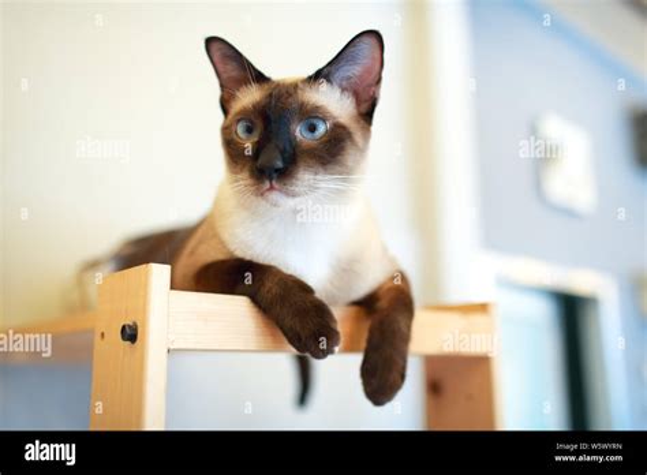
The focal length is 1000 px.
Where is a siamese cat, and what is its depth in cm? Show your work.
Position in the image: (276, 199)
Edges: (229, 44), (371, 401)
Apparent span = √((371 − 229)² + (401 − 44)²) = 384 px
Physical span ≈ 28.1 cm
Depth = focal length × physical span / apparent span = 1000 × 28.1 / 384 = 73.2 cm
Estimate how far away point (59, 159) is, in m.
0.98
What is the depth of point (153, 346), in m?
0.64
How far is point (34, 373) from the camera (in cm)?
94.7
